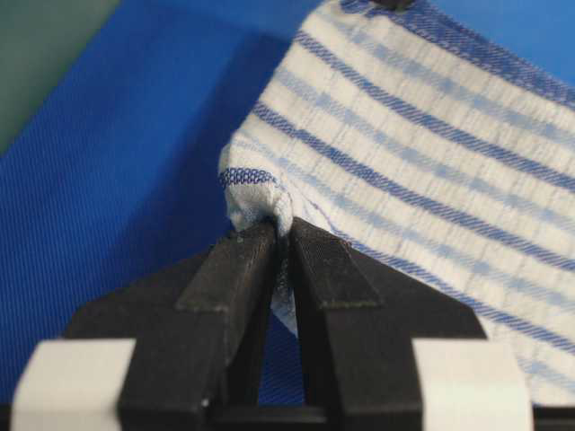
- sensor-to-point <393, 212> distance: 21cm
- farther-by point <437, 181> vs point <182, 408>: 15cm
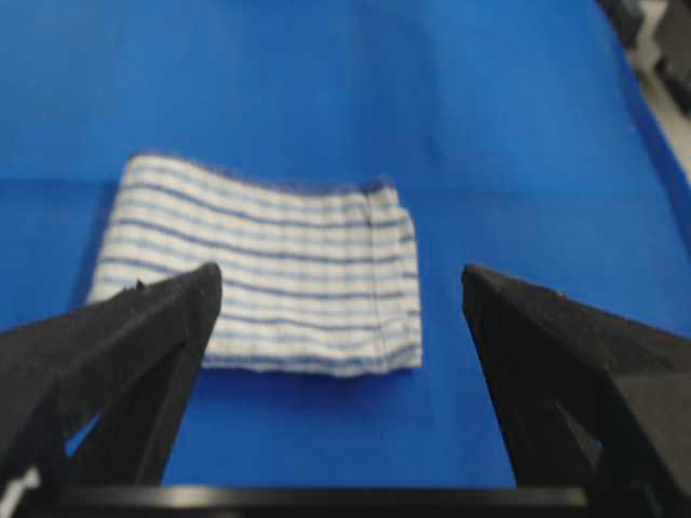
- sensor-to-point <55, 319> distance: 12cm
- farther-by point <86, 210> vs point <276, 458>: 9cm
